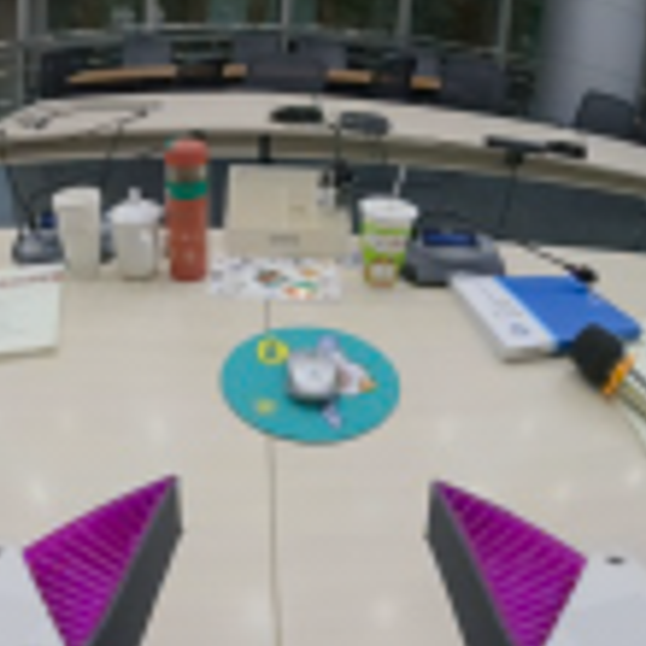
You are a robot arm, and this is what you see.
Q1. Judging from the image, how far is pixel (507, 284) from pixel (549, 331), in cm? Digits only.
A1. 14.8

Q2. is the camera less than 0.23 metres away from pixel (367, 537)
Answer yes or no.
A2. no

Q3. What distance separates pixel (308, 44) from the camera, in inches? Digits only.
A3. 172.9

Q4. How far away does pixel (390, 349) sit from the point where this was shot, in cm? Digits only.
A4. 70.8

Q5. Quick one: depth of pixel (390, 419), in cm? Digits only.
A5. 58.6

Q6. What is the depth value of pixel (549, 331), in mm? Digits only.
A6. 727

